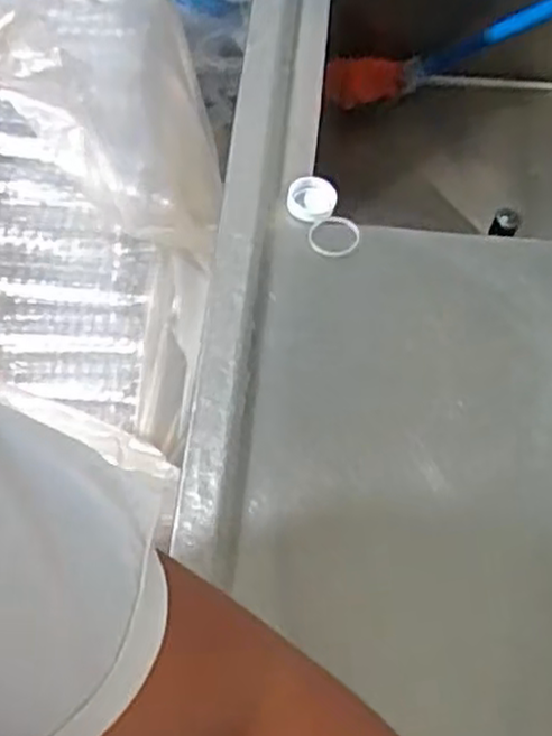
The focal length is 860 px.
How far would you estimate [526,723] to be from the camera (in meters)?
0.447

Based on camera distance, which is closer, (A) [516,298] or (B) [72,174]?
(A) [516,298]

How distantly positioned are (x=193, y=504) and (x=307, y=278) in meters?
0.170

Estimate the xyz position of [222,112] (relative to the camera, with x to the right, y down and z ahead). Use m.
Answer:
(-0.073, -0.344, 1.195)

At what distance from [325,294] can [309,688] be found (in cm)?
30.7

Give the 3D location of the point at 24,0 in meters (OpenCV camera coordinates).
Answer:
(-0.235, -0.340, 0.824)

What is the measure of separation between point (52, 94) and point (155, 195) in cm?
12.4

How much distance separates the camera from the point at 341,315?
1.756 ft

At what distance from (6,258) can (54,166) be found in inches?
7.11

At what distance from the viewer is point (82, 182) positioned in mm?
810

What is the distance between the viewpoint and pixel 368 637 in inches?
18.25

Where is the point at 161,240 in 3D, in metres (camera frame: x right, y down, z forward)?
(-0.110, -0.120, 0.825)

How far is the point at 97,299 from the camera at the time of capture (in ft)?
3.230

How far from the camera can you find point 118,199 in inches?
31.96

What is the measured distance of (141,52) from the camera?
0.856 metres

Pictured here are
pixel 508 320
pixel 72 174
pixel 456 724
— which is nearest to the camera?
pixel 456 724

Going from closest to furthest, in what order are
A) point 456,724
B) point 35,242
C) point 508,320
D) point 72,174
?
point 456,724 → point 508,320 → point 72,174 → point 35,242

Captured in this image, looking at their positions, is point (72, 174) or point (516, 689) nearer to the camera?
point (516, 689)

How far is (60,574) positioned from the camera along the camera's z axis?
218 millimetres

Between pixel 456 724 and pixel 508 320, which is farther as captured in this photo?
pixel 508 320

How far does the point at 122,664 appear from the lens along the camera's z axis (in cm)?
23.0

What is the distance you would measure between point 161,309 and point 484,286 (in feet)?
1.645

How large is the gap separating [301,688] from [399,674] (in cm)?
19.7
